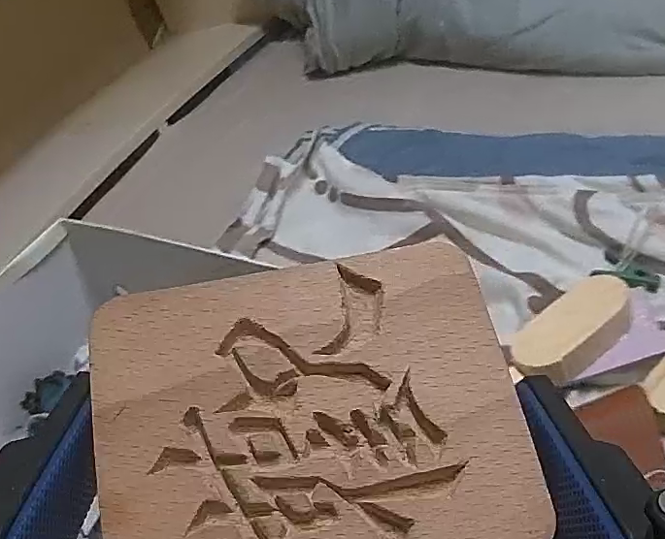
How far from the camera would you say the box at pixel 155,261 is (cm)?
around 37.9cm

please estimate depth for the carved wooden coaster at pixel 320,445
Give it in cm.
around 9.4cm

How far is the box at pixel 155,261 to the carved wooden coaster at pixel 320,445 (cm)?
around 30.8cm

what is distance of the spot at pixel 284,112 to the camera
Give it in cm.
around 73.3cm

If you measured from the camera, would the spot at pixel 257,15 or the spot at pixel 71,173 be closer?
the spot at pixel 71,173

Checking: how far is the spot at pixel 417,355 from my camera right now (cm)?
around 10.2cm

